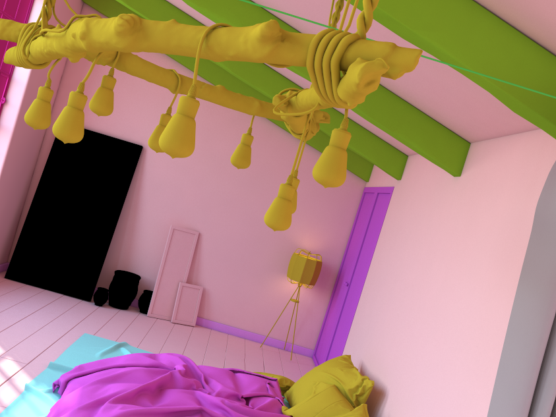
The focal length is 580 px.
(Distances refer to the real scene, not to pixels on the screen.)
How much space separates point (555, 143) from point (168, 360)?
3.55 meters

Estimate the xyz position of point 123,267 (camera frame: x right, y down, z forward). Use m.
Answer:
(-2.18, 0.83, 8.23)

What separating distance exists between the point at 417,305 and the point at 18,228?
19.2 ft

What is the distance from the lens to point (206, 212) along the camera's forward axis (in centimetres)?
827

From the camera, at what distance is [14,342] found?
18.4 ft

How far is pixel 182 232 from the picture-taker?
321 inches

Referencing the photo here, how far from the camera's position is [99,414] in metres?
3.87

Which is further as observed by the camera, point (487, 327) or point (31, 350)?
point (31, 350)

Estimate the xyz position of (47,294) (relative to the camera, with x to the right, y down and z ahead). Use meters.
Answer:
(-2.98, 1.11, 7.57)

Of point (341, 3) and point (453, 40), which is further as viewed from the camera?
point (341, 3)

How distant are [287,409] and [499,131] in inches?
109

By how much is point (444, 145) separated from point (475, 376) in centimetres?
195

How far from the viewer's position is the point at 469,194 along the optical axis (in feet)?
14.4

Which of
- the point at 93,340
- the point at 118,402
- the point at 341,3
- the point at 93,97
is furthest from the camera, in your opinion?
the point at 93,340

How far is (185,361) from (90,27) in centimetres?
389

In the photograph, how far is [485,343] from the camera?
11.3ft

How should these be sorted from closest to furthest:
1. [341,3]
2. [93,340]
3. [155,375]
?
1. [341,3]
2. [155,375]
3. [93,340]

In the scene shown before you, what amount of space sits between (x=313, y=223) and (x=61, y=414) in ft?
16.0

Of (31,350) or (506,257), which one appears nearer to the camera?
(506,257)

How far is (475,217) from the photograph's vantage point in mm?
4135

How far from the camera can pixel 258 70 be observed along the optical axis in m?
6.39

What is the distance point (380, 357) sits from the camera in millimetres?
5319

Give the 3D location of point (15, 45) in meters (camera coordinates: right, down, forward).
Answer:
(-3.09, -1.93, 6.95)
